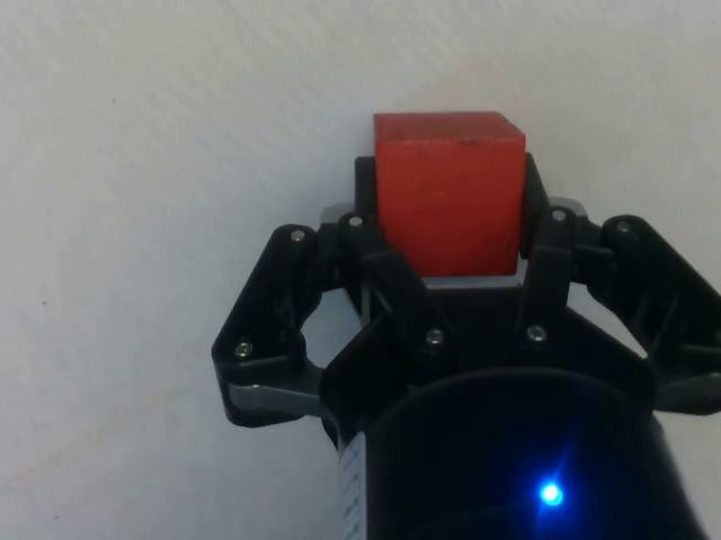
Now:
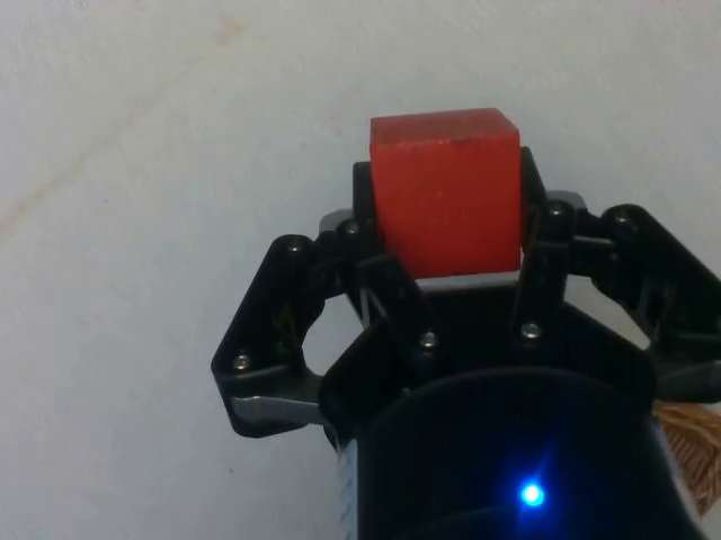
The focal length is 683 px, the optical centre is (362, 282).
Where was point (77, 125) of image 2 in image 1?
[25, 435]
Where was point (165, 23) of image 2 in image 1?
[162, 336]
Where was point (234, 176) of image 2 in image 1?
[230, 500]
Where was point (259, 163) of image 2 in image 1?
[264, 489]
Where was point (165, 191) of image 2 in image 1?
[135, 512]
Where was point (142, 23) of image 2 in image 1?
[132, 333]
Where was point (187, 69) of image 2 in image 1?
[185, 386]
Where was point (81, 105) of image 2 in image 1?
[34, 414]
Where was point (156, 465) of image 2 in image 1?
out of view
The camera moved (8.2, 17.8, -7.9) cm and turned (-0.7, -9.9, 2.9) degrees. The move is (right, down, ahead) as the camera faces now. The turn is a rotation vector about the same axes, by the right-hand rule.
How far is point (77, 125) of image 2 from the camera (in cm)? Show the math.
Same point in image 1: (25, 435)
Lens distortion: small
Corrected for the turn = (25, 435) rotated by (0.7, 9.9, -2.9) degrees = (169, 430)
Parallax in y = 430 - 125 = 305 px
Pixels from centre = 430 - 282 = 148 px
Depth = (focal length · move down - pixels from centre · move ahead) / parallax = (683 · 17.8 - 148 · (-7.9)) / 305 = (12157.4 - (-1169.2)) / 305 = 13326.6 / 305 = 43.7 cm
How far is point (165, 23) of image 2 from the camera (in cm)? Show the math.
Same point in image 1: (162, 336)
Lens distortion: small
Corrected for the turn = (162, 336) rotated by (0.7, 9.9, -2.9) degrees = (288, 333)
Parallax in y = 333 - 23 = 310 px
Pixels from centre = 333 - 282 = 51 px
Depth = (focal length · move down - pixels from centre · move ahead) / parallax = (683 · 17.8 - 51 · (-7.9)) / 310 = (12157.4 - (-402.9)) / 310 = 12560.3 / 310 = 40.5 cm
